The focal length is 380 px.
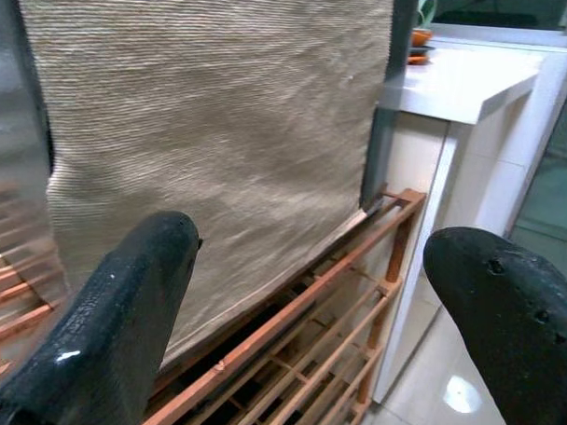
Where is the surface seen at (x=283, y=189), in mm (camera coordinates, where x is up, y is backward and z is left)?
(19, -298, 0)

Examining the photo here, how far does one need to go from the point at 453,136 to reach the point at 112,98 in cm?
49.1

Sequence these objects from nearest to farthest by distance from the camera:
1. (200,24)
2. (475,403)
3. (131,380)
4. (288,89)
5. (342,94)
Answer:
1. (131,380)
2. (200,24)
3. (288,89)
4. (342,94)
5. (475,403)

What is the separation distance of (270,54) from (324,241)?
0.685ft

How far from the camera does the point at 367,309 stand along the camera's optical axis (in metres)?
0.683

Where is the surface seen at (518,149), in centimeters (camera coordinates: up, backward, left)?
(15.3, -89.5, -57.2)

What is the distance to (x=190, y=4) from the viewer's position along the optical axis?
7.17 inches

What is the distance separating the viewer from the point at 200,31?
191 millimetres

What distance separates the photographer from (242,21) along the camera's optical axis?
8.23 inches

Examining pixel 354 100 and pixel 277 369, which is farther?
pixel 277 369

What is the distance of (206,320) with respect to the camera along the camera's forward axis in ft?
0.922

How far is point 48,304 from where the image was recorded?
335 mm

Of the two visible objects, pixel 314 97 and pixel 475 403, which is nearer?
pixel 314 97

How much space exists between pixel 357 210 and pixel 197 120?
271 mm

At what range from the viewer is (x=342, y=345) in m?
0.548

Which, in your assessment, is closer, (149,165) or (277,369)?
(149,165)

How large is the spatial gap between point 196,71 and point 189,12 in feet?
0.092

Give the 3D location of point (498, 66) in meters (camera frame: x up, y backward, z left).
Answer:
(0.343, -0.859, -0.504)

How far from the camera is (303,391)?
1.548ft

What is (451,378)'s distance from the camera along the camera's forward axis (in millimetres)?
944

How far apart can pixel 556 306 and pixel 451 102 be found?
1.677ft

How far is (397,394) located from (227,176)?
0.878 metres

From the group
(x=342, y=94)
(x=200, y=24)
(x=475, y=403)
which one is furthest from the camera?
(x=475, y=403)
